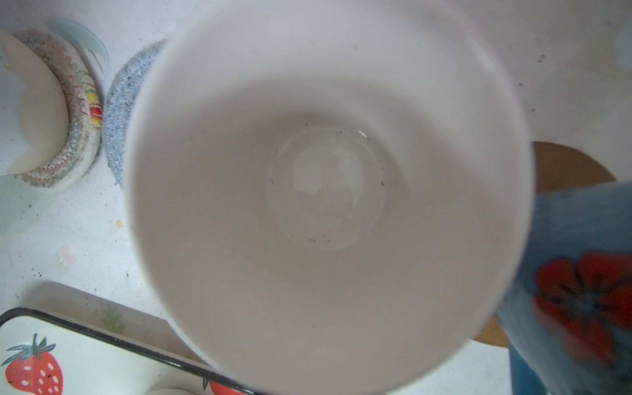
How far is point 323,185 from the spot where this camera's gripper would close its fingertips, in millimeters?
72

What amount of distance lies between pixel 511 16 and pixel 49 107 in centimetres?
27.7

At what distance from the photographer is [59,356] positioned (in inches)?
7.63

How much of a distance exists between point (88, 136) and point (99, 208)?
5.1cm

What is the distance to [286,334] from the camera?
0.067 meters

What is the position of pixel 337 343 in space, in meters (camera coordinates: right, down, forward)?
(0.008, 0.036, 0.064)

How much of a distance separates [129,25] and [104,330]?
0.679 ft

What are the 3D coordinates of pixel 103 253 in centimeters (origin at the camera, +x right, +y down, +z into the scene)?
(-16.5, 3.3, 17.7)

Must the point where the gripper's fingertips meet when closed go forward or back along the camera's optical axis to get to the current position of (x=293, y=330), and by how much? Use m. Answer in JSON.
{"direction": "back", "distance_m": 0.026}

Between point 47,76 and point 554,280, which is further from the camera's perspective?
point 47,76

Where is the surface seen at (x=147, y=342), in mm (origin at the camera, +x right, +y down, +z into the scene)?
(-132, 102, 181)

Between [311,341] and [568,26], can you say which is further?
[568,26]

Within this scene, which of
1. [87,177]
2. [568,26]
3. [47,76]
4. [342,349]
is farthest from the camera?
[87,177]

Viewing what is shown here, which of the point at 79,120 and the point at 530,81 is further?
the point at 79,120

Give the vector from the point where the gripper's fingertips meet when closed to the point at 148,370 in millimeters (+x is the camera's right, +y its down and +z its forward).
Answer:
(-132, 73, 87)

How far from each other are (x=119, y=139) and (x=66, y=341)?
0.571 feet

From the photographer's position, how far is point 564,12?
0.115m

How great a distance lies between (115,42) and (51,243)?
159 millimetres

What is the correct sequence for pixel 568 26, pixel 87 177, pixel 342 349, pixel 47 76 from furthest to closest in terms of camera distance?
1. pixel 87 177
2. pixel 47 76
3. pixel 568 26
4. pixel 342 349

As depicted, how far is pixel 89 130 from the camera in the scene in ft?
0.514

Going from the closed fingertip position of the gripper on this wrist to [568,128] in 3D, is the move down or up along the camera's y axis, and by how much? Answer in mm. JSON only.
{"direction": "up", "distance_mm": 92}

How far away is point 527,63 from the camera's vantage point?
120 mm

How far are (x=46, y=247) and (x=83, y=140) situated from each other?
0.099 m

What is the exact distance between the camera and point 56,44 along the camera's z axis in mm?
152

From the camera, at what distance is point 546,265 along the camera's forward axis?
0.217ft

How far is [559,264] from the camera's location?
0.063 metres

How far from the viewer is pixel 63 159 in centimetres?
16.4
